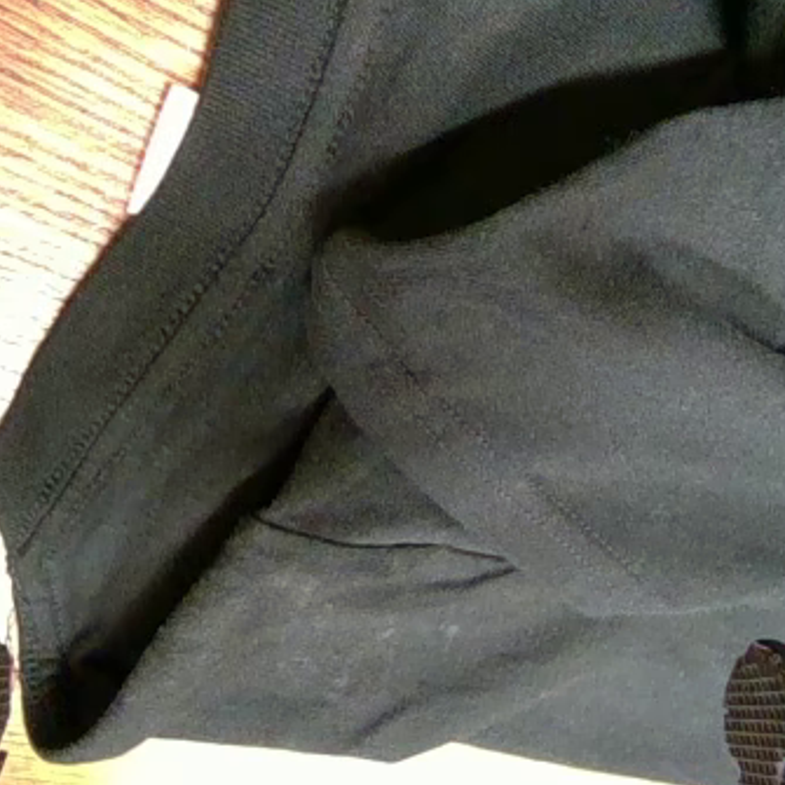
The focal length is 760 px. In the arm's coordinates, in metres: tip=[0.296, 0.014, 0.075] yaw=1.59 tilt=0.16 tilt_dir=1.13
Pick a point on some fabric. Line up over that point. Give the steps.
Fabric: pixel (575, 371)
Spot straight below the gripper: (319, 373)
Gap right in the image ≈ 0.054 m
Gap up in the image ≈ 0.001 m
Image right, in the arm's axes = (cos(yaw), sin(yaw)) = (cos(1.59), sin(1.59)) = (-0.019, 1.000)
Image up, in the arm's axes = (-sin(yaw), cos(yaw)) = (-1.000, -0.019)
Move = gap right * image right + gap up * image up = 0.054 * (-0.019, 1.000) + 0.001 * (-1.000, -0.019) = (-0.002, 0.054) m
Target = tip + move = (0.296, 0.014) + (-0.002, 0.054) = (0.294, 0.068) m
Distance to move = sqrt((-0.002)^2 + 0.054^2) = 0.054 m
Already lined up (within 0.02 m)? 0.054 >= 0.02, so no
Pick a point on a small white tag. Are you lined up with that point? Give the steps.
Small white tag: pixel (174, 115)
Spot straight below the gripper: (319, 373)
Gap right in the image ≈ -0.025 m
Gap up in the image ≈ 0.051 m
Image right, in the arm's axes = (cos(yaw), sin(yaw)) = (cos(1.59), sin(1.59)) = (-0.019, 1.000)
Image up, in the arm's axes = (-sin(yaw), cos(yaw)) = (-1.000, -0.019)
Move = gap right * image right + gap up * image up = -0.025 * (-0.019, 1.000) + 0.051 * (-1.000, -0.019) = (-0.051, -0.026) m
Target = tip + move = (0.296, 0.014) + (-0.051, -0.026) = (0.245, -0.012) m
Distance to move = sqrt((-0.051)^2 + (-0.026)^2) = 0.057 m
Lined up (within 0.02 m)? 0.057 >= 0.02, so no
